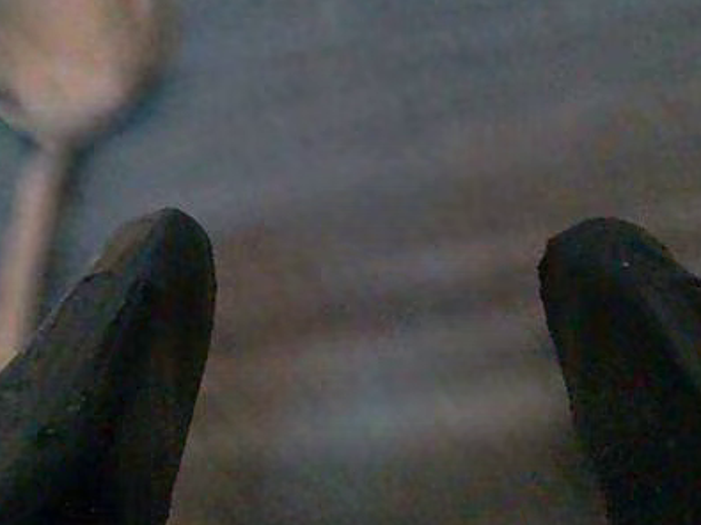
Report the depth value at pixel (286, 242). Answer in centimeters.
12.3 cm
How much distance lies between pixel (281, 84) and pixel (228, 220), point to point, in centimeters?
4.0 cm
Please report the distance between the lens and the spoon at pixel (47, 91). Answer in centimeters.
15.6 cm
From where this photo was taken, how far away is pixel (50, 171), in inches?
5.5 in
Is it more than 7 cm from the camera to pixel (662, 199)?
Yes
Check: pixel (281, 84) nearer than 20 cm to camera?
Yes
